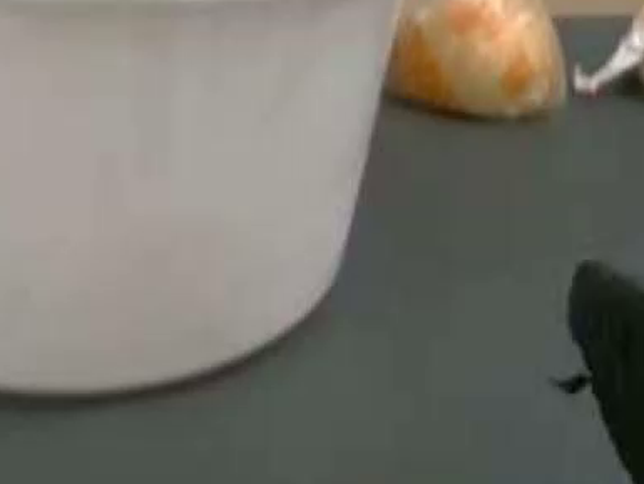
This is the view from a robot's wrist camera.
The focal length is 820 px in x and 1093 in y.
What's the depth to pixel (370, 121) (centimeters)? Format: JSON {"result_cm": 25.8}
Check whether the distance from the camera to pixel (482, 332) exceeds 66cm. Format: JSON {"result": false}
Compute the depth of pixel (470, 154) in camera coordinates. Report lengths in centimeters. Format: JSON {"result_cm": 39.7}
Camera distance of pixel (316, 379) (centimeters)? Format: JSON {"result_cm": 24.5}
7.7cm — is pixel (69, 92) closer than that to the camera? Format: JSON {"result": false}
